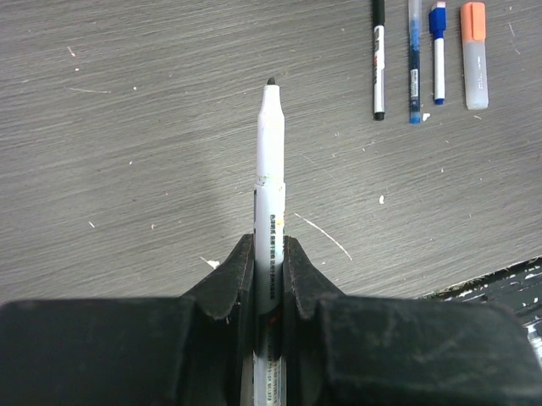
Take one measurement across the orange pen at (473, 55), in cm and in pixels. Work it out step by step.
Real span: about 2.4 cm
Opposite edges: (463, 56), (485, 55)
Apparent span = sqrt((485 - 463)^2 + (56 - 55)^2) = 22 px
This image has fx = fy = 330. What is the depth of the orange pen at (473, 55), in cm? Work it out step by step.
Depth = focal length * real span / apparent span = 330 * 2.4 / 22 = 36.0 cm
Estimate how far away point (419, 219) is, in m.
0.364
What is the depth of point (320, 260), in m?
0.347
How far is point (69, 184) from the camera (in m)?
0.312
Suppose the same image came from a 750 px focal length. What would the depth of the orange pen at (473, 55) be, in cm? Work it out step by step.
Depth = focal length * real span / apparent span = 750 * 2.4 / 22 = 81.8 cm
